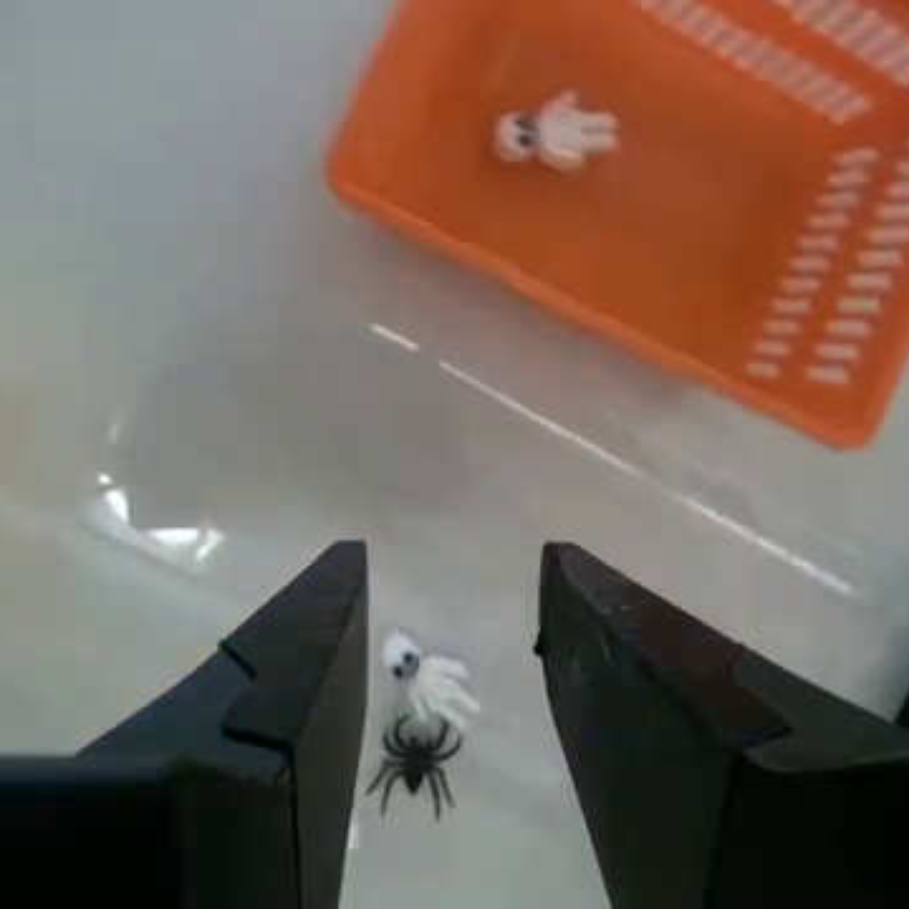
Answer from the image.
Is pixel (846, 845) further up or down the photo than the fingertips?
down
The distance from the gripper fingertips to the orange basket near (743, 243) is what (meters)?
0.195m
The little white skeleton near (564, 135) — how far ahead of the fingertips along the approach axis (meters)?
0.157m
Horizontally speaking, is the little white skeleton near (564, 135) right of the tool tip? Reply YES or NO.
YES
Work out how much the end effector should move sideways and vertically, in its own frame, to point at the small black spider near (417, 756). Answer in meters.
0.004m left; 0.125m down
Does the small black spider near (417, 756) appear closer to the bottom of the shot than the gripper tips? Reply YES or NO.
YES
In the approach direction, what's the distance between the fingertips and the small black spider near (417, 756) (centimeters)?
11.2cm
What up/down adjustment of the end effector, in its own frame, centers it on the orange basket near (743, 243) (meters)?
0.026m up
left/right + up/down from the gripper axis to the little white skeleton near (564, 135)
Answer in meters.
0.038m right; 0.058m up
